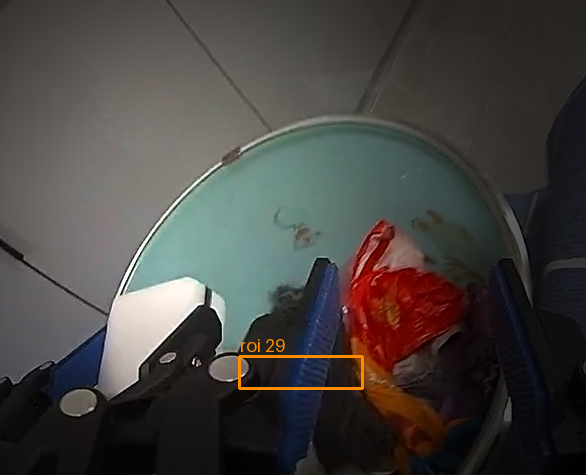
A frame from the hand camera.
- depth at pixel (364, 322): 27.1 cm
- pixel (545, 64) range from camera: 93.5 cm
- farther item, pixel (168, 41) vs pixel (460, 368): pixel (168, 41)
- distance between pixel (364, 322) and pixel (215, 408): 20.2 cm
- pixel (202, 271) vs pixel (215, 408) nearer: pixel (215, 408)
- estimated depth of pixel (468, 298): 25.7 cm
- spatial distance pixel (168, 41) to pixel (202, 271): 47.6 cm
